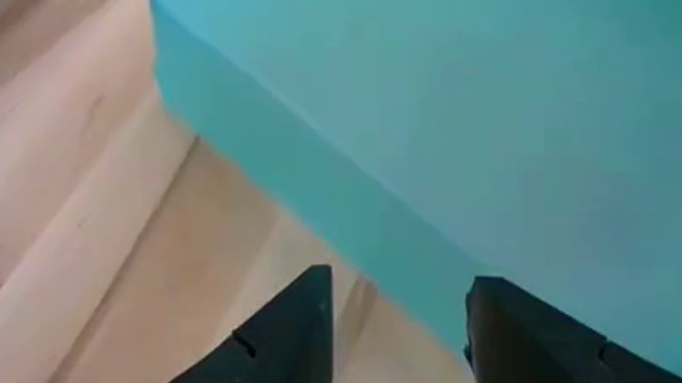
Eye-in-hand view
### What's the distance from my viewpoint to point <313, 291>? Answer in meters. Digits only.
0.092

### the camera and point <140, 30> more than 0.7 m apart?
Nope

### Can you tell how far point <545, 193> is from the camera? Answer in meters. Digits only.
0.195

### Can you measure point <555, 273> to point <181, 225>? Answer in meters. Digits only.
0.159

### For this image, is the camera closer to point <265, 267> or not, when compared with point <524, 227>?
Nope

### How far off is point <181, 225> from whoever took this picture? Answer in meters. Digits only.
0.252

